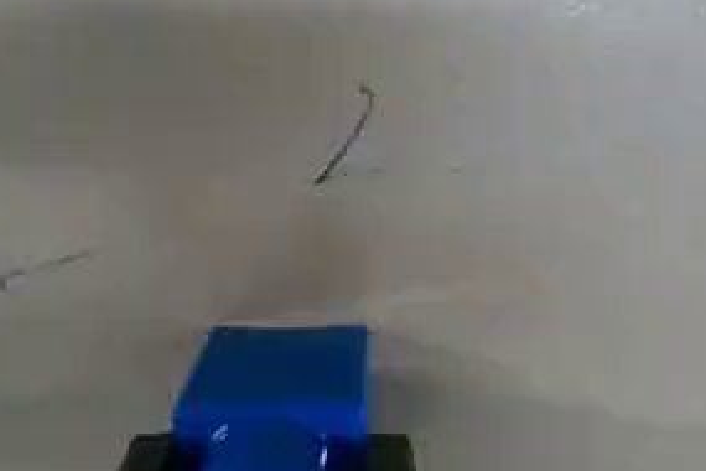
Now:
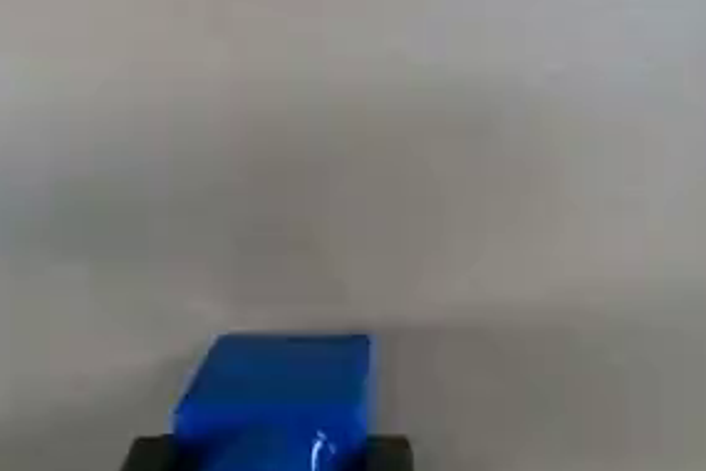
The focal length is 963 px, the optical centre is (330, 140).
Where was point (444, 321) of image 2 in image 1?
out of view
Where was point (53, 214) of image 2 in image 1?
out of view
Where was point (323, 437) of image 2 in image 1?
moved
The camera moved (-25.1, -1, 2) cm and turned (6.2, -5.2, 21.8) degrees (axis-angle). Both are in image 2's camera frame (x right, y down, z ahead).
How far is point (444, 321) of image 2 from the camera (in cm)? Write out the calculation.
Same point in image 1: out of view, so can't triangulate
Depth by eye: about 18.6 cm
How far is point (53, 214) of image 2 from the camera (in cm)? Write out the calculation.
Same point in image 1: out of view, so can't triangulate
Depth by eye: about 19.3 cm
